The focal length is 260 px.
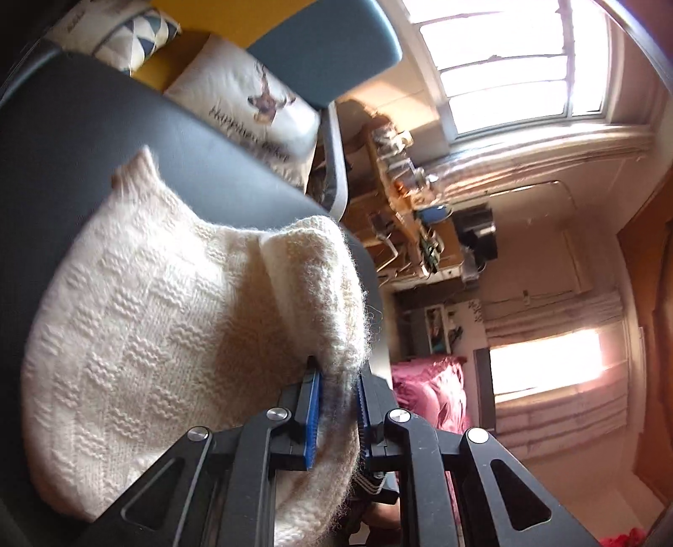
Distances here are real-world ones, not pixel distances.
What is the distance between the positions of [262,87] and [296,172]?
29.3 cm

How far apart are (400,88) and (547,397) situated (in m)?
3.054

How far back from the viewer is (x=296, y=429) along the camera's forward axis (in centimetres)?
6.6

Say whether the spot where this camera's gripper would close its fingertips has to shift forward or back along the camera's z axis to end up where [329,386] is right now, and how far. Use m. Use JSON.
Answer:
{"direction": "back", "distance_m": 0.034}

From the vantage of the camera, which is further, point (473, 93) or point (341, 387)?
point (473, 93)

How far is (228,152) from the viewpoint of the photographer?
32.9cm

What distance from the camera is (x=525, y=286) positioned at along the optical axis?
2.276 metres

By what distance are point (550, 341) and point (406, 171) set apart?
2.410 meters

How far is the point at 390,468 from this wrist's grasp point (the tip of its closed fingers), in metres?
0.074

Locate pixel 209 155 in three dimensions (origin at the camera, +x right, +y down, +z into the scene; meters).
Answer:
(-0.178, -0.198, 0.296)

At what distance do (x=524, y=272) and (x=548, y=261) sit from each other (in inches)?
13.33

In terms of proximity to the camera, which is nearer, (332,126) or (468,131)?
(332,126)

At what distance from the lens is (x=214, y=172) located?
0.303m

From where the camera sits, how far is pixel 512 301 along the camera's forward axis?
92.44 inches

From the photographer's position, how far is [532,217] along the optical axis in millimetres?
1947

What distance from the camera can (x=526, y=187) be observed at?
1.434 meters

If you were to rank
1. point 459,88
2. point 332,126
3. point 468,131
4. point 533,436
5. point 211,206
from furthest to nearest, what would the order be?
point 533,436 > point 468,131 > point 459,88 > point 332,126 > point 211,206

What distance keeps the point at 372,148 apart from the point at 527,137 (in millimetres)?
1046

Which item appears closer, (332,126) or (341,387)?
(341,387)

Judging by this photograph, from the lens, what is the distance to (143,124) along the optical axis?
0.654 ft

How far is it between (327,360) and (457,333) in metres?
2.843

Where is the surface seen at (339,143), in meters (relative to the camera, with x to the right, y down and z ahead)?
(0.014, -0.512, 0.767)

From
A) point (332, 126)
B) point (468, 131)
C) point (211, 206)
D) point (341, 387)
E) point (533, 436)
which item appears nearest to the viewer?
point (341, 387)

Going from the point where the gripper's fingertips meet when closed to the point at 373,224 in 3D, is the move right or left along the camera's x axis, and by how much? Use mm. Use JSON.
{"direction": "right", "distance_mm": 186}

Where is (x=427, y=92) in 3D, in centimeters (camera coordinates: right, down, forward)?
(46.2, -101.7, 94.2)

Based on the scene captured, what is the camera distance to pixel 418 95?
0.963 meters

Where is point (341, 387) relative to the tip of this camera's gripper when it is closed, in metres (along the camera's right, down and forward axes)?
(0.002, 0.001, -0.033)
